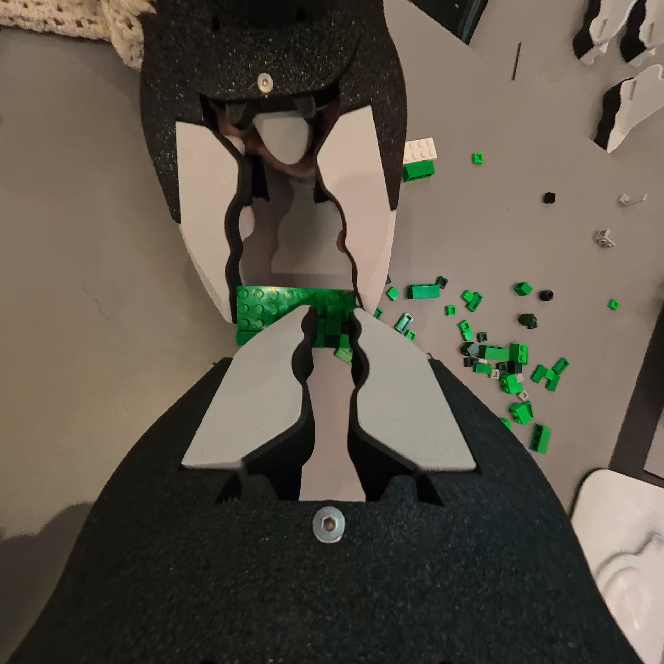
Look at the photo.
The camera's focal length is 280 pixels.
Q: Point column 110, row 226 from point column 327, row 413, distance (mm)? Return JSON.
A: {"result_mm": 193}
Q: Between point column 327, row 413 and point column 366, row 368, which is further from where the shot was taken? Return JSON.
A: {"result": "point column 327, row 413"}
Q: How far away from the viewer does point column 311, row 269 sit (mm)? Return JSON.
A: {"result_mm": 208}
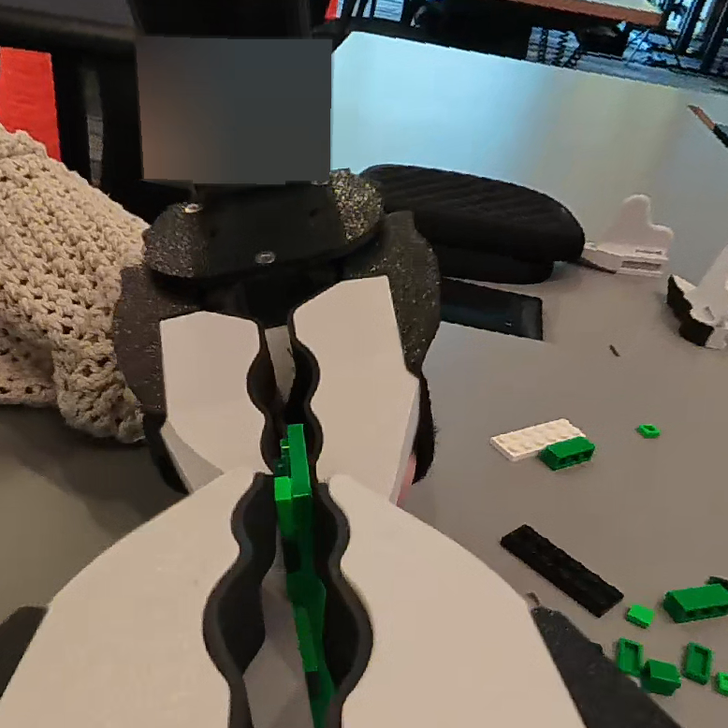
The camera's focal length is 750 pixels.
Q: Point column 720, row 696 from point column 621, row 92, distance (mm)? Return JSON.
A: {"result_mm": 1336}
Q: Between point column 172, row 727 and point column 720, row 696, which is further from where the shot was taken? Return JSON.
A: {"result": "point column 720, row 696"}
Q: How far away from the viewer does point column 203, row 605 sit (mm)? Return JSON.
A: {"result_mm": 88}
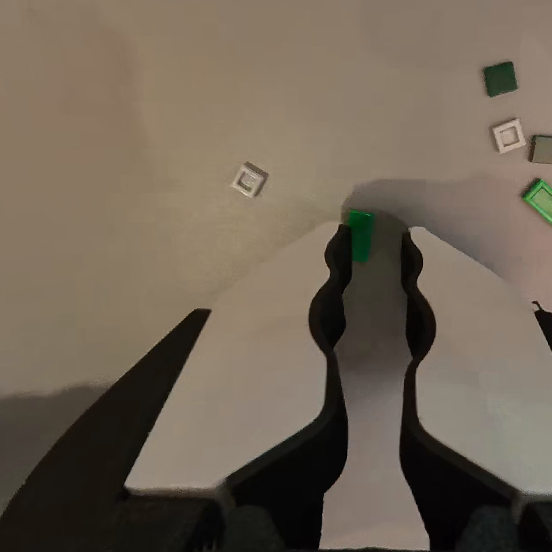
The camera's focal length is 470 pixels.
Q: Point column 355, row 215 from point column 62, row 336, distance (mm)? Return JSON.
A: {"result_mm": 120}
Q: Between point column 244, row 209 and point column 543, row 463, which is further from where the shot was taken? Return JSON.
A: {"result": "point column 244, row 209"}
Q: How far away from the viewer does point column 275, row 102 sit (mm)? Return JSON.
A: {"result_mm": 144}
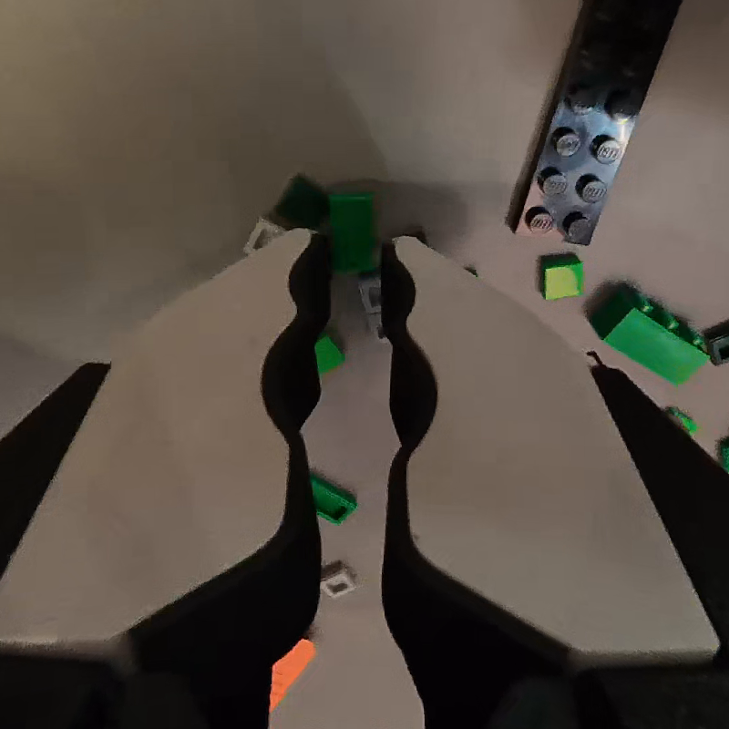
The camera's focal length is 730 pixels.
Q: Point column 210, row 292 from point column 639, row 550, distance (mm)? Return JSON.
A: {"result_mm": 66}
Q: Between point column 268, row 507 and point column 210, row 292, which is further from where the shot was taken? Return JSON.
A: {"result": "point column 210, row 292"}
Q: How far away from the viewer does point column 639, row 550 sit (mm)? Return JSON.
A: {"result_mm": 74}
